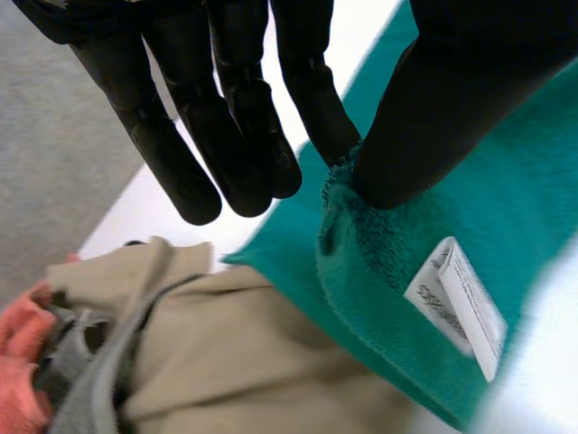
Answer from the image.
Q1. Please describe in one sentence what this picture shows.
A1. A black robotic hand grips a teal green cloth with a white tag on a white surface, beside a pile of beige, grey and coral-coloured fabric.

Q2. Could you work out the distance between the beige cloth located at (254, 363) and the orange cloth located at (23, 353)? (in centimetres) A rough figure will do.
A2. 23cm

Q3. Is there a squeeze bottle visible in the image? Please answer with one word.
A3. No

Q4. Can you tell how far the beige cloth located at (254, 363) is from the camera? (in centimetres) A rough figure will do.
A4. 24cm

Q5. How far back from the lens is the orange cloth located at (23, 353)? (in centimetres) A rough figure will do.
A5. 31cm

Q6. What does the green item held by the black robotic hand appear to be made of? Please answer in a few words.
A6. Soft, fuzzy fabric

